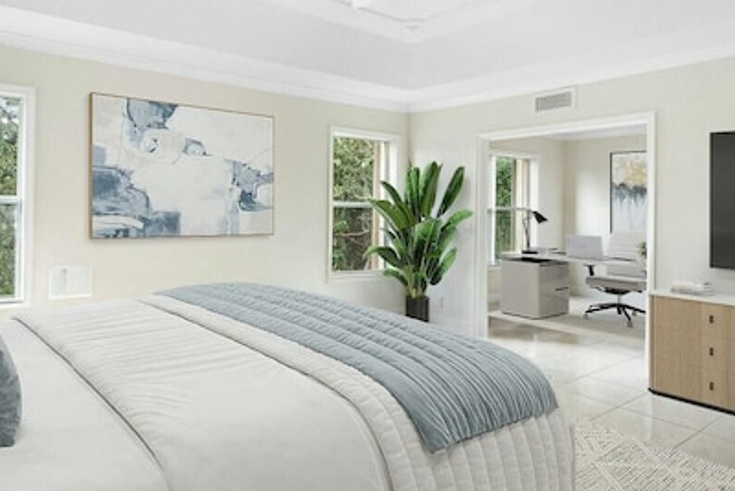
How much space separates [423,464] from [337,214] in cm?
432

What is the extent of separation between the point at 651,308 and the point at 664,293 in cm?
14

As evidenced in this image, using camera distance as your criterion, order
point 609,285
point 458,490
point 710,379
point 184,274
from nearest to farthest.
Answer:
1. point 458,490
2. point 710,379
3. point 184,274
4. point 609,285

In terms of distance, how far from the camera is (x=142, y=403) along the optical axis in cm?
151

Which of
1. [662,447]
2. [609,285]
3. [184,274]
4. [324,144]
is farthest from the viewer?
[609,285]

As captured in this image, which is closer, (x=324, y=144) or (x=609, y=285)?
(x=324, y=144)

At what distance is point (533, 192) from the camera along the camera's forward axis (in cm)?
816

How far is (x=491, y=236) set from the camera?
25.3 feet

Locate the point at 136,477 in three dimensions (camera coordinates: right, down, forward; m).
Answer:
(-0.51, 0.51, 1.25)

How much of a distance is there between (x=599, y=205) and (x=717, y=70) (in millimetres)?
4425

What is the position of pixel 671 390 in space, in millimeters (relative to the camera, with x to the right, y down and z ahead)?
(2039, 969, 4006)

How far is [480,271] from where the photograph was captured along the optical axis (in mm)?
5790

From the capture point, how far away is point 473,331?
5.80m

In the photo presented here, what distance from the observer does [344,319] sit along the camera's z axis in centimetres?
248

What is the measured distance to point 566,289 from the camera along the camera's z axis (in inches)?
277

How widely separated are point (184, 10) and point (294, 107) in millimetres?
1865

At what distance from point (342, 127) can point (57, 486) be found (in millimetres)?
4705

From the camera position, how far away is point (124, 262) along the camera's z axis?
4.23 meters

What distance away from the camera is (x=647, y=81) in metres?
4.35

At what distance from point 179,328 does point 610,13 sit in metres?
3.09

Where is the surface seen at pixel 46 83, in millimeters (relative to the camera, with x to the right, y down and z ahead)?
(-2226, -1124, 3814)

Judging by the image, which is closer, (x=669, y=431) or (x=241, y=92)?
(x=669, y=431)
